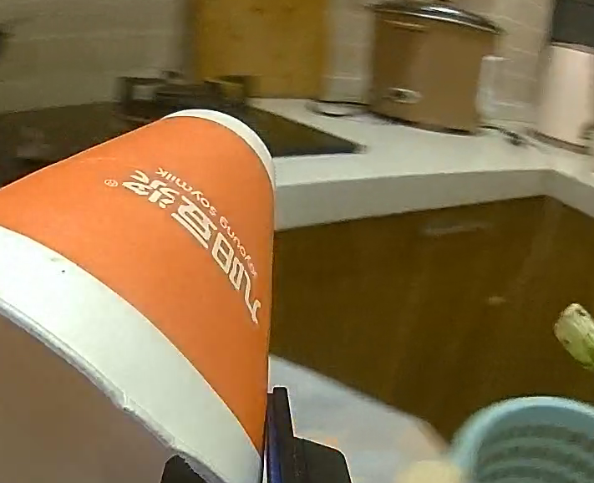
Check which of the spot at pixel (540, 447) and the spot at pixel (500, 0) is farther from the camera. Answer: spot at pixel (500, 0)
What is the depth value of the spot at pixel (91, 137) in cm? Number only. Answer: 57.7
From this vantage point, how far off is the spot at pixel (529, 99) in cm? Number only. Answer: 135.0
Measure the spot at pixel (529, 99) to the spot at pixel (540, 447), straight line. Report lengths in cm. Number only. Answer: 114.0
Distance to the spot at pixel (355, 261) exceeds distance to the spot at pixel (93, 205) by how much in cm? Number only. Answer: 54.8
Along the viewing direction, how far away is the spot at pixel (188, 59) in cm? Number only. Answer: 96.9
